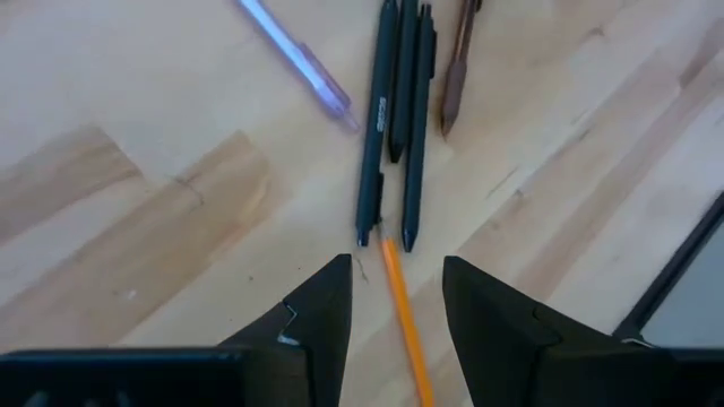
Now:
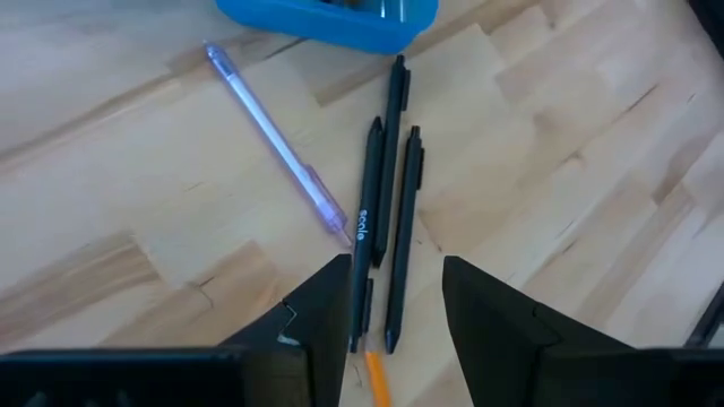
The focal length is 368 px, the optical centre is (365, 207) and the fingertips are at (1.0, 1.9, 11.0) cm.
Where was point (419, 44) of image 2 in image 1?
out of view
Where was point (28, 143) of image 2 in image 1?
out of view
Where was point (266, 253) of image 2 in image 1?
[256, 145]
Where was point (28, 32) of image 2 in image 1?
out of view
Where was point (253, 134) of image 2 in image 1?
[232, 6]
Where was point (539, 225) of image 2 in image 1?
[555, 110]
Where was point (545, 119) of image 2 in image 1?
out of view
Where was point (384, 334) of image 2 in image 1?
[400, 229]
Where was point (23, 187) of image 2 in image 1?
out of view
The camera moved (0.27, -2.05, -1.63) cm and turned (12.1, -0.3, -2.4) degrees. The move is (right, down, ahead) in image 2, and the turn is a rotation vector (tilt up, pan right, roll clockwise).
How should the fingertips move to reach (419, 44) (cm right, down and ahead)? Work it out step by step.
Match in image 1: out of view, so can't triangulate
Depth ~ 26.7 cm
Right of the camera = (x - centre x) * depth / focal length = (419 - 365) * 26.7 / 368 = 3.9 cm
Down from the camera = (y - centre y) * depth / focal length = (44 - 207) * 26.7 / 368 = -11.8 cm
From the fingertips = (right, down, depth) - fingertips = (3.9, -11.8, 26.7) - (1.0, 1.9, 11.0) = (2.9, -13.7, 15.7) cm
Would closing now pinch that exact spot? no
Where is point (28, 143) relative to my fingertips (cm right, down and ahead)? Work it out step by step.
Match in image 1: out of view, so can't triangulate
Depth ~ 17.8 cm
Right of the camera ~ -16.5 cm
Down from the camera ~ -3.1 cm
From the fingertips = (right, down, depth) - fingertips = (-16.5, -3.1, 17.8) - (1.0, 1.9, 11.0) = (-17.5, -5.0, 6.8) cm
Would closing now pinch that exact spot? no
